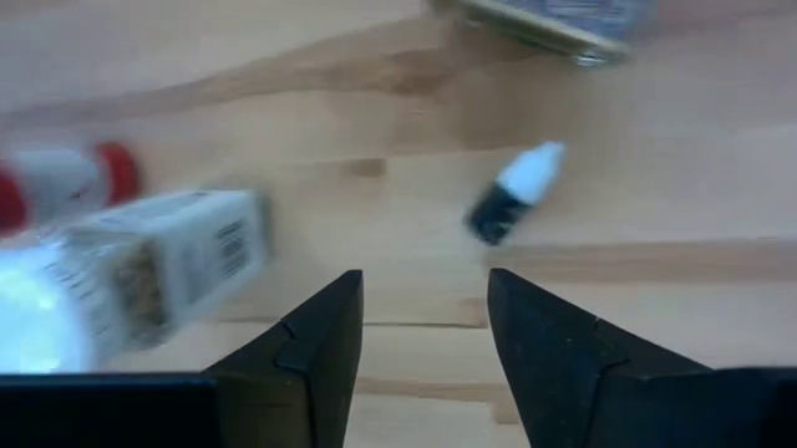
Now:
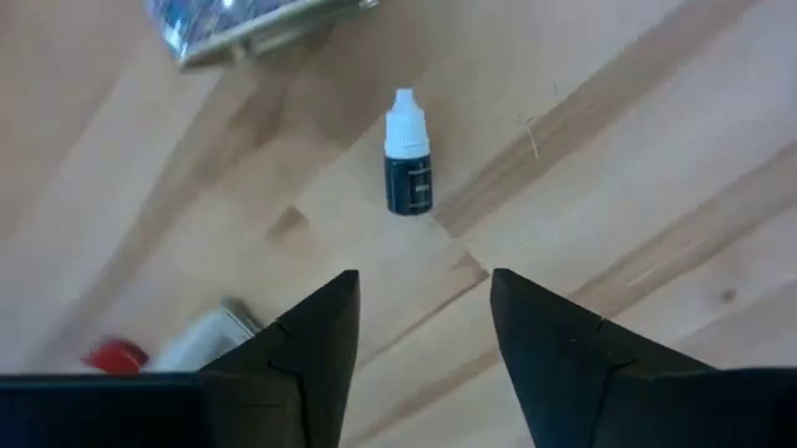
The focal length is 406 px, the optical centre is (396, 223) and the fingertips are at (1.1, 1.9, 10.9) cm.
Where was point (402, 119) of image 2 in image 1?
[538, 164]
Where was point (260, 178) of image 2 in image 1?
[374, 120]
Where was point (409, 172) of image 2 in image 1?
[504, 206]
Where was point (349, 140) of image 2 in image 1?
[475, 145]
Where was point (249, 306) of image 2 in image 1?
[274, 205]
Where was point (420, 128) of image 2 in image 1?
[543, 181]
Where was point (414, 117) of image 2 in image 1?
[547, 170]
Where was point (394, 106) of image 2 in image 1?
[535, 149]
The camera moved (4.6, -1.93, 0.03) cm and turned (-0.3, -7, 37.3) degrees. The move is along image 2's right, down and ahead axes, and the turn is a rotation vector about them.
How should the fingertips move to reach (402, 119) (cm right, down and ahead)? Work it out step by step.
Same point in image 1: (538, 164)
Lens distortion: small
Corrected for the turn = (538, 164) rotated by (0.3, 7, -37.3) degrees = (523, 66)
Disparity in x = 523 - 402 = 121 px
Pixels from centre = 523 - 396 = 127 px
Depth = (focal length * move right - pixels from centre * move ahead) / disparity = (406 * 4.6 - 127 * 0.03) / 121 = (1867.6 - 3.81) / 121 = 1863.79 / 121 = 15.4 cm
Right of the camera = (x - centre x) * depth / focal length = (402 - 396) * 15.4 / 406 = 0.2 cm
Down from the camera = (y - centre y) * depth / focal length = (119 - 223) * 15.4 / 406 = -3.9 cm
From the fingertips = (right, down, depth) - fingertips = (0.2, -3.9, 15.4) - (1.1, 1.9, 10.9) = (-0.9, -5.8, 4.5) cm
Between the fingers? no
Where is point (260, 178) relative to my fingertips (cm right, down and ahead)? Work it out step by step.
Same point in image 1: (374, 120)
Lens distortion: small
Corrected for the turn = (374, 120) rotated by (0.3, 7, -37.3) degrees = (362, 137)
Disparity in x = 362 - 260 = 102 px
Pixels from centre = 362 - 396 = -34 px
Depth = (focal length * move right - pixels from centre * move ahead) / disparity = (406 * 4.6 - (-34) * 0.03) / 102 = (1867.6 - (-1.02)) / 102 = 1868.62 / 102 = 18.3 cm
Right of the camera = (x - centre x) * depth / focal length = (260 - 396) * 18.3 / 406 = -6.1 cm
Down from the camera = (y - centre y) * depth / focal length = (178 - 223) * 18.3 / 406 = -2.0 cm
From the fingertips = (right, down, depth) - fingertips = (-6.1, -2.0, 18.3) - (1.1, 1.9, 10.9) = (-7.2, -3.9, 7.4) cm
Between the fingers? no
